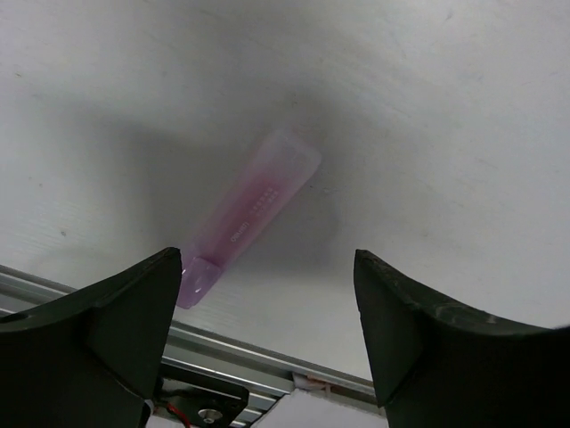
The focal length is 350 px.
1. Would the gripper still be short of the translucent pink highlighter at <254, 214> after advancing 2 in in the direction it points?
No
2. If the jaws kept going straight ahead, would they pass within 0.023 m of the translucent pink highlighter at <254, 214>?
Yes
